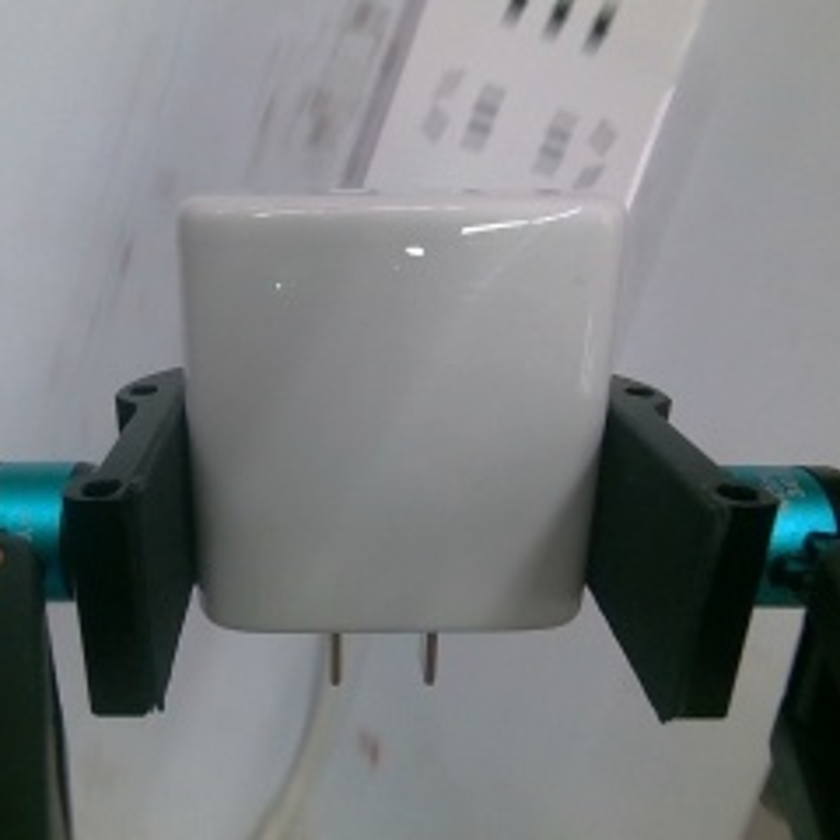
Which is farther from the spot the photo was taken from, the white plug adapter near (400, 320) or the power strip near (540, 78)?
The power strip is farther.
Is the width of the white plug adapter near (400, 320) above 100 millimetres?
No
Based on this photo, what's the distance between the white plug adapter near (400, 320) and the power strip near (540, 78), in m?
roughly 0.216 metres
